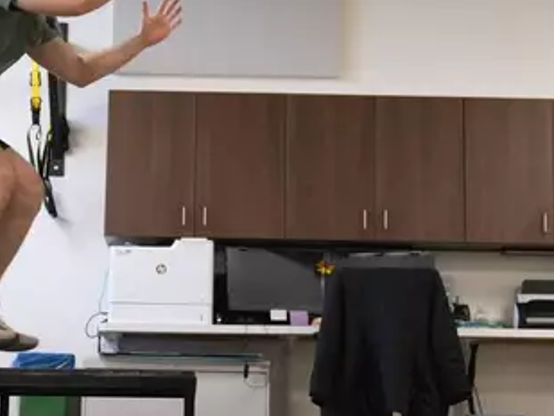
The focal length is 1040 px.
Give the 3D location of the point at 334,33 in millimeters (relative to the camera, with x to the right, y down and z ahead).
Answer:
(335, -1017, 6082)

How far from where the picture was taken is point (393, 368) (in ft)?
15.9

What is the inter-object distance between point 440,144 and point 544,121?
0.60 meters

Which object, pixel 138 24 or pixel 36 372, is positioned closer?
pixel 36 372

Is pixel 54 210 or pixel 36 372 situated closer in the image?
pixel 36 372

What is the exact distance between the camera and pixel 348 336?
4972 mm

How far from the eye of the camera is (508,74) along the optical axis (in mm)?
6067

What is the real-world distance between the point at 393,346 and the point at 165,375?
1.65 metres

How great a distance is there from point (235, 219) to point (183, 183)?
1.13 ft

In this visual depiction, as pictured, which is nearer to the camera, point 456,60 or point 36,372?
point 36,372

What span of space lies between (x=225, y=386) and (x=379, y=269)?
100 centimetres

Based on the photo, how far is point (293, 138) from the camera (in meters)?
5.77

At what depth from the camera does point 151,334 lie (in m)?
5.53

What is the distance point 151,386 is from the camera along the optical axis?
11.5ft

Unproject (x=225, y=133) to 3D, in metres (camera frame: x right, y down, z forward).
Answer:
(-0.28, -0.41, 5.79)

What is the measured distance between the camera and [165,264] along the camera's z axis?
5.44 metres

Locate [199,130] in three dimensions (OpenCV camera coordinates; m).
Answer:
(-0.42, -0.43, 5.79)

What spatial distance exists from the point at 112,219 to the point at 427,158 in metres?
1.75

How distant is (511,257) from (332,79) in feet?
4.80

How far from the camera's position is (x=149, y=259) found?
17.9ft

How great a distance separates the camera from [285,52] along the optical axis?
607 centimetres
